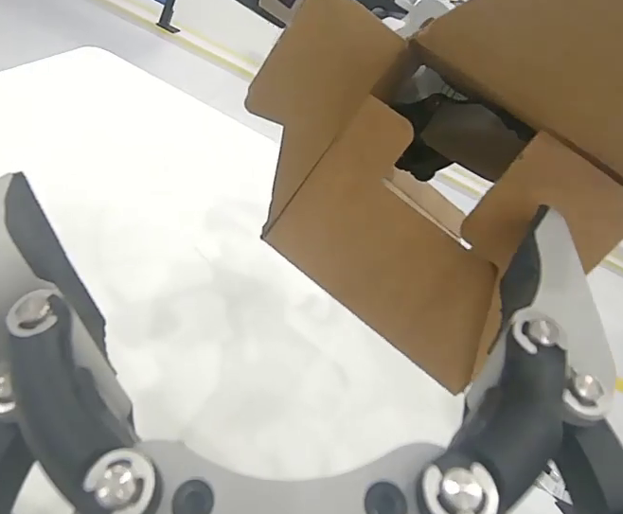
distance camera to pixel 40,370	7.2 cm
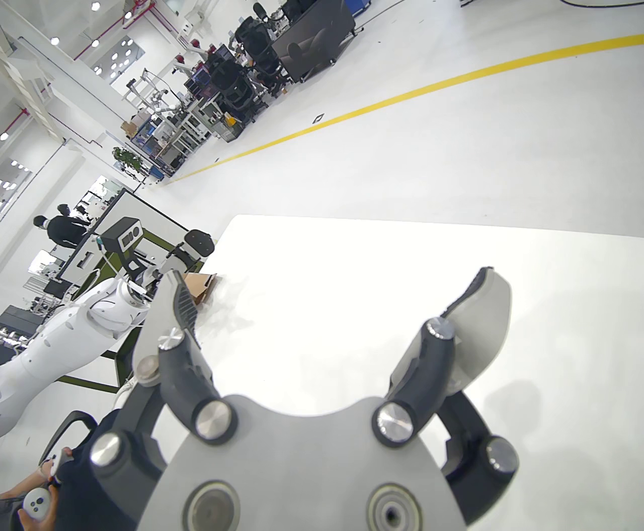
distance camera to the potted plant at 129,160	475.2 cm
